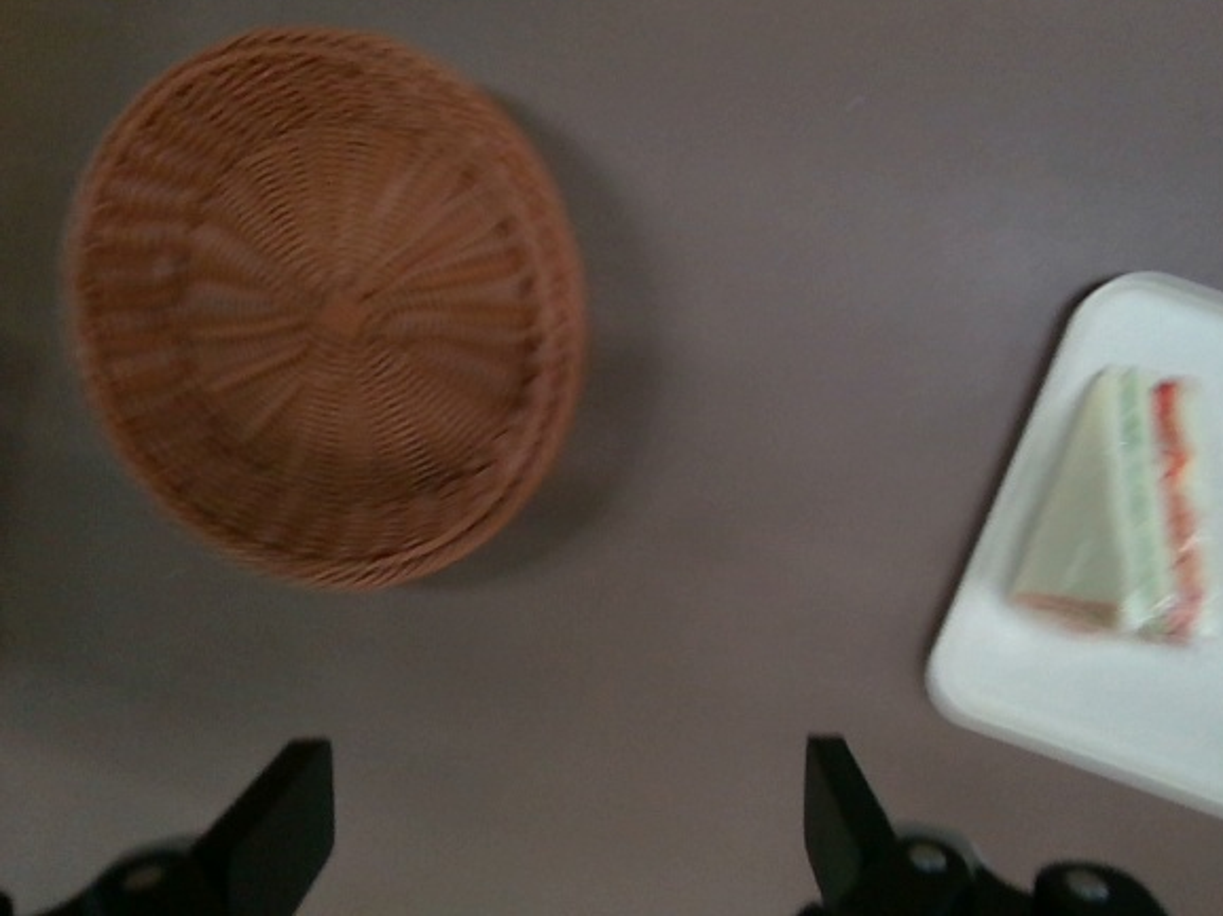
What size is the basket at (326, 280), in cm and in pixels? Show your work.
Actual size ≈ 29.3 cm
Edge pixels: (325, 30), (325, 587)
Size in pixels = 587 − 30 = 557 px
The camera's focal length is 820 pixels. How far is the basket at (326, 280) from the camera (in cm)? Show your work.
Depth = focal length × actual size / size in pixels = 820 × 29.3 / 557 = 43.1 cm
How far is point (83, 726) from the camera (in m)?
0.554
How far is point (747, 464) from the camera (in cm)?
47.2
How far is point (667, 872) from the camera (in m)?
0.518
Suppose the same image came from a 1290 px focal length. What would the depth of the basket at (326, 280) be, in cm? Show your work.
Depth = focal length × actual size / size in pixels = 1290 × 29.3 / 557 = 67.9 cm
